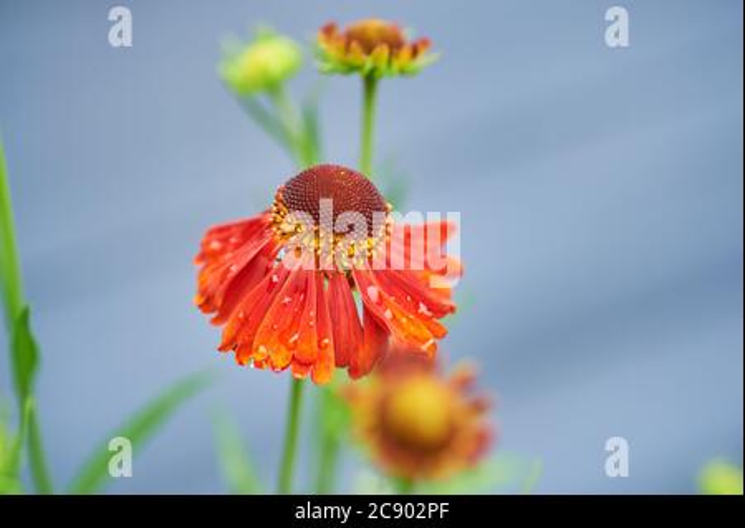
Looking at this photo, what's the depth of the green stem at pixel (290,437)?
Roughly 10.1 inches.
Tell me the distance from the camera to the green leaf at pixel (138,431).
Roughly 10.7 inches.
Estimate the true distance between the point at (403,313) and the green leaf at pixel (138,431).
Roughly 2.6 inches.
Less than 6.7 inches from the camera: is that where the drooping orange petal at pixel (323,336) is?
No.
